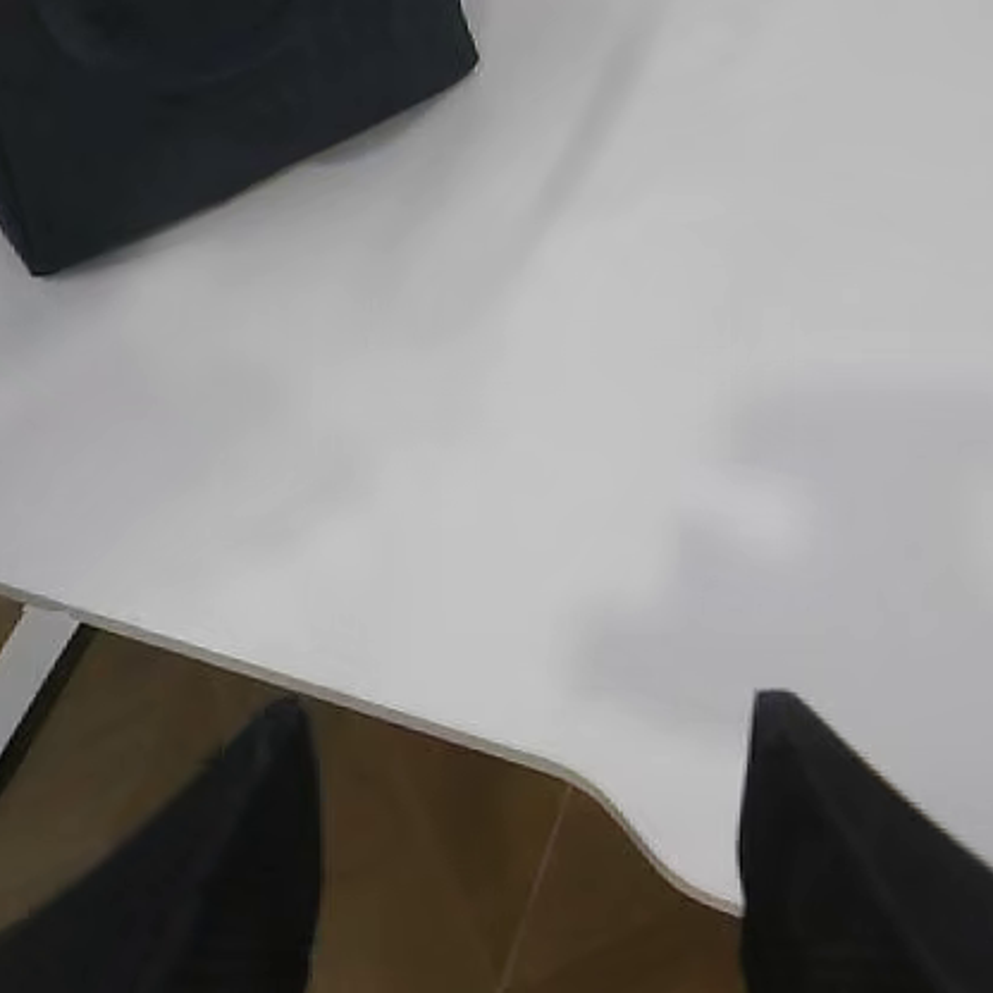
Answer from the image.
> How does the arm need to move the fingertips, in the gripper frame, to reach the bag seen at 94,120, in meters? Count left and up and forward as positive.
(0.167, 0.026, 0.416)
